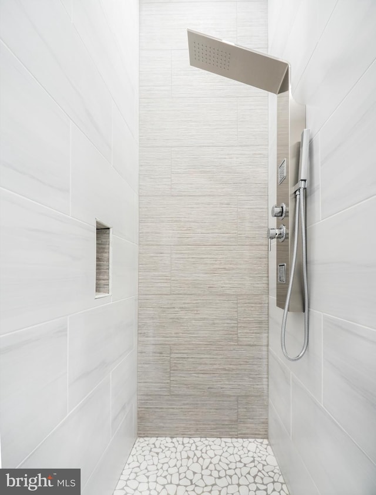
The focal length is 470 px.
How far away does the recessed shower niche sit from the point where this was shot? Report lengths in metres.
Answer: Its depth is about 1.99 m.
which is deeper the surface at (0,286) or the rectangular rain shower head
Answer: That's the rectangular rain shower head.
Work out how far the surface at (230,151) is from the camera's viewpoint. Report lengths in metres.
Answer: About 2.58 m.
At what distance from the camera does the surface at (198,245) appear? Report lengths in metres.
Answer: Close to 2.57 m.
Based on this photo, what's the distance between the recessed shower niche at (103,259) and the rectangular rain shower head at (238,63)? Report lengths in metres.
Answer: About 1.01 m.
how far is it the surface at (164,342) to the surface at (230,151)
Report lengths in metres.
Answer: Estimated: 1.10 m.
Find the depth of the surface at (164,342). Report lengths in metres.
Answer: That's 2.55 m.
